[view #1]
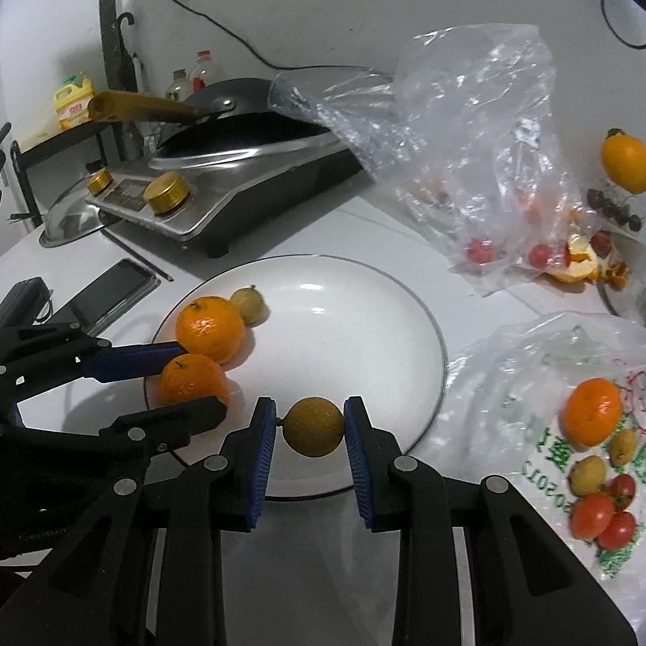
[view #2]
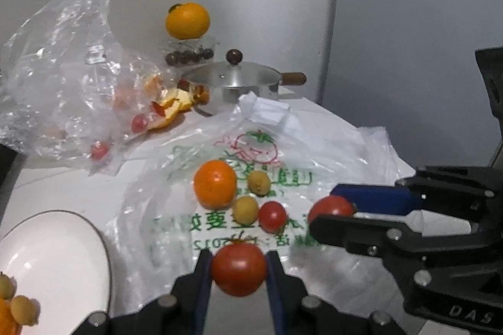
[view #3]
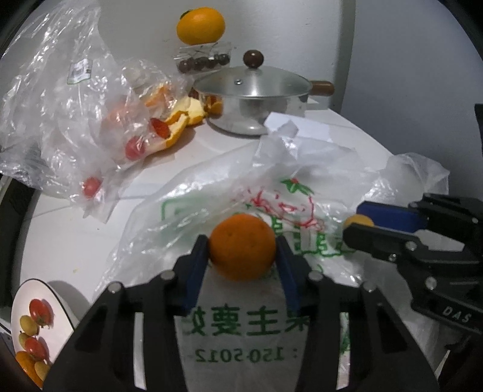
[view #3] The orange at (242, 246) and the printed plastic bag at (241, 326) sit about 2.3 in from each other.
